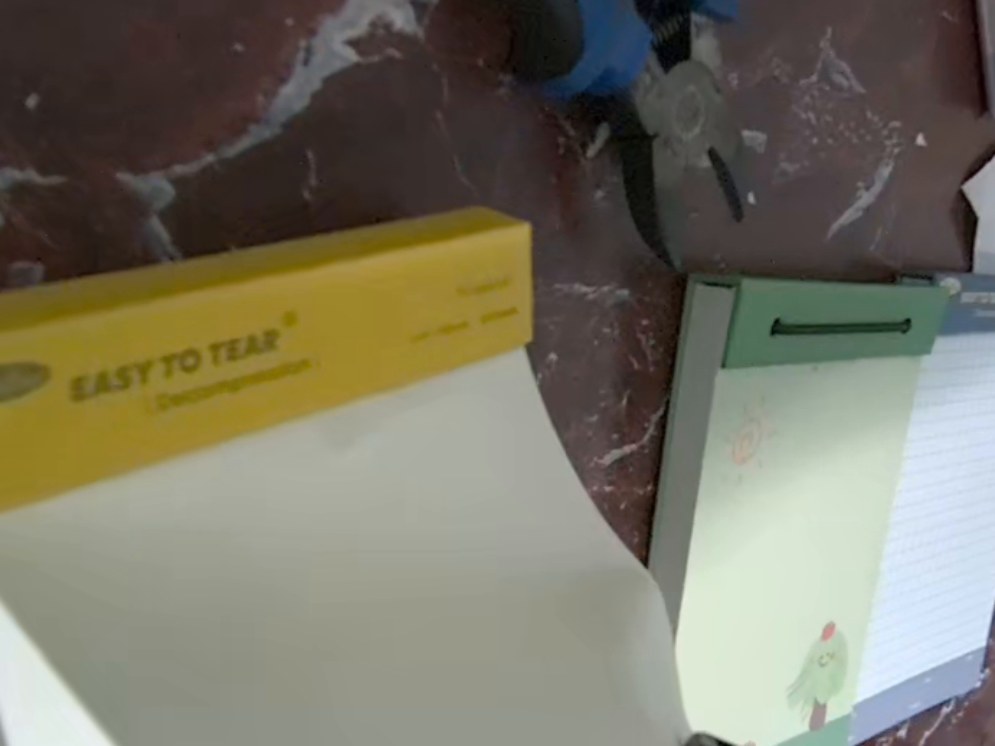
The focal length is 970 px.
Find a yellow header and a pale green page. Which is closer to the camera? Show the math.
Yellow header: at (65, 383), depth ≈ 12.0 cm
Pale green page: at (805, 432), depth ≈ 24.9 cm
Compare the depths: 12.0 < 24.9
Closer: yellow header
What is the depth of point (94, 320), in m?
0.12
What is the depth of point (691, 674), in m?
0.24
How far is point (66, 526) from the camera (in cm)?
12.7
